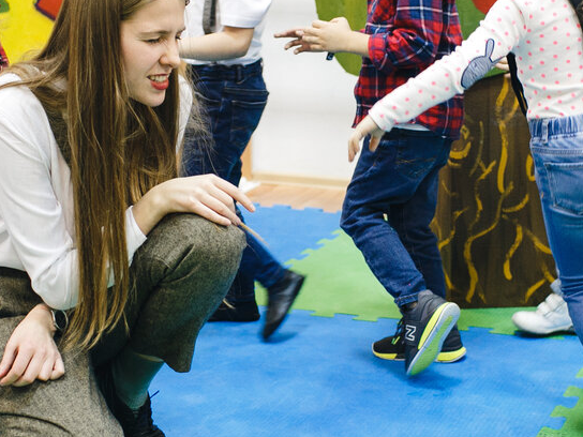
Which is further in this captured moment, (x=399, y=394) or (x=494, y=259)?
(x=494, y=259)

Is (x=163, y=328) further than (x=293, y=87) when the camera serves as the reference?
No

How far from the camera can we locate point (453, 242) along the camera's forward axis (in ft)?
9.93

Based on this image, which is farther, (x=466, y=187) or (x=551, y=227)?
(x=466, y=187)

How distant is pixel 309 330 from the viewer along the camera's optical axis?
115 inches

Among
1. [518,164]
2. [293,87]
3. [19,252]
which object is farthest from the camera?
[293,87]

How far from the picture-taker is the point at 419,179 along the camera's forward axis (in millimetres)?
2608

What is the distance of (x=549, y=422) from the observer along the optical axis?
2.26m

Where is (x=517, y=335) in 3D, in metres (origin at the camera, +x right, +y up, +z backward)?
(0.59, -0.31, -2.81)

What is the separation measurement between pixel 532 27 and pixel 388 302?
4.15 feet

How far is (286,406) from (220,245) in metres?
0.57

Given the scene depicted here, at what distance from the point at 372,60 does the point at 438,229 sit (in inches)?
26.8

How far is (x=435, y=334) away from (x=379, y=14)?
77 cm

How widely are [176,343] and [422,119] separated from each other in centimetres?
86

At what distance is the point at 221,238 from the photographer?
198cm

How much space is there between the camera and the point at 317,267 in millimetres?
3472

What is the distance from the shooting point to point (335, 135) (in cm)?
460

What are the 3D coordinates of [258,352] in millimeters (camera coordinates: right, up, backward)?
(-81, -337, -2739)

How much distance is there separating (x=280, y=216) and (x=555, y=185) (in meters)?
2.09

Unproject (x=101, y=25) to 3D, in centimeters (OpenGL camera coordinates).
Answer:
(-33, 34, -187)

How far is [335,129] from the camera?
4.60 m

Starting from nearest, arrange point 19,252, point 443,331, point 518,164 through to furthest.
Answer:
1. point 19,252
2. point 443,331
3. point 518,164

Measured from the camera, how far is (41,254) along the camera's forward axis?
6.16ft
